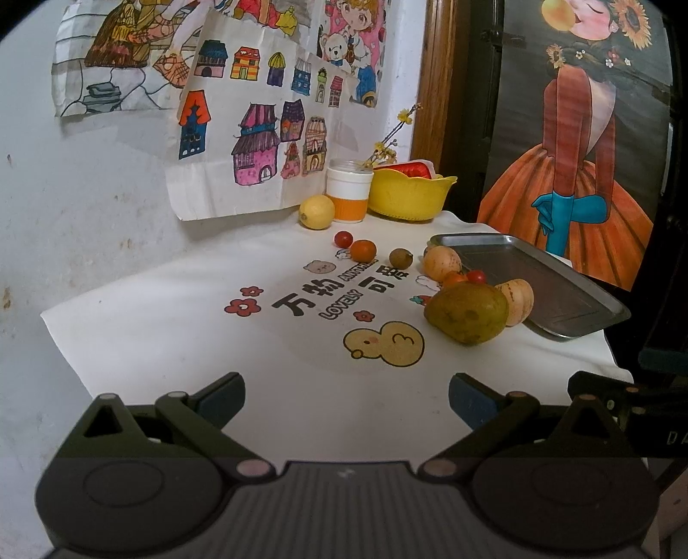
Q: Can you tell how far the spot at pixel <224, 510> is from the camera?
A) 2.6 centimeters
B) 4.5 centimeters
A: B
Q: The spot at pixel <244, 82> and the spot at pixel <261, 320>: distance?
A) 14.3 centimeters
B) 29.0 centimeters
C) 58.9 centimeters
D) 119.6 centimeters
A: B
Q: Is the spot at pixel <244, 82> further back in the scene than the spot at pixel <394, 83>?
A) Yes
B) No
A: B
Q: What's the camera's distance to the spot at pixel <545, 303>?
A) 18.5 centimeters
B) 34.6 centimeters
A: B
Q: what is distance between the spot at pixel <179, 314> and the spot at pixel <545, 303>
A) 27.7 centimeters
B) 58.7 centimeters
C) 40.3 centimeters
A: C
Q: Compute the depth of the spot at pixel <261, 320> in camera coordinates.
A) 199.3 centimeters
B) 50.0 centimeters
C) 99.8 centimeters
D) 25.0 centimeters
A: D
